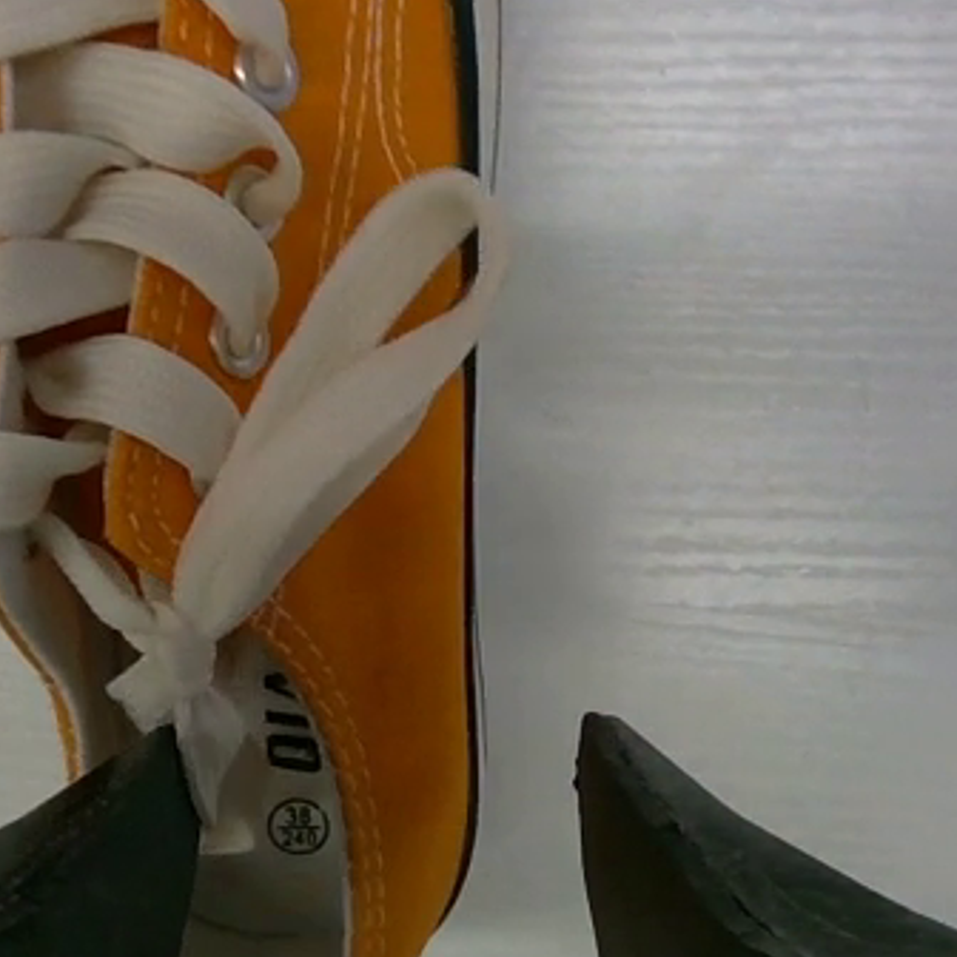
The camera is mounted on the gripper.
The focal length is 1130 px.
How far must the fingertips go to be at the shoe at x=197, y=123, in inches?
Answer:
Approximately 3.1 in.
